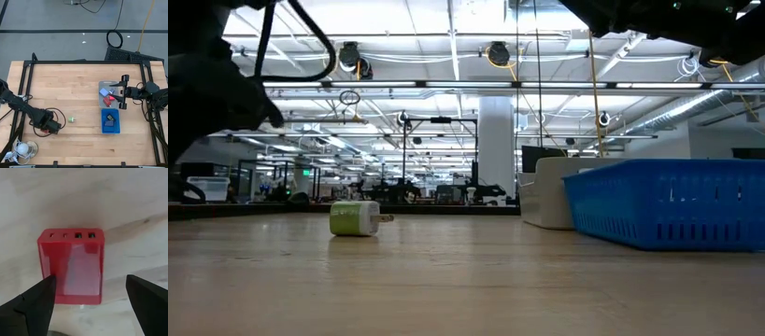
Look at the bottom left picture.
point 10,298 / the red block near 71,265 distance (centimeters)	10.3
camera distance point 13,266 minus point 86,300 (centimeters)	2.5
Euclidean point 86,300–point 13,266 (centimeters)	7.9
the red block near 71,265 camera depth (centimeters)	10.6
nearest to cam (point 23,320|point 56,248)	point 23,320
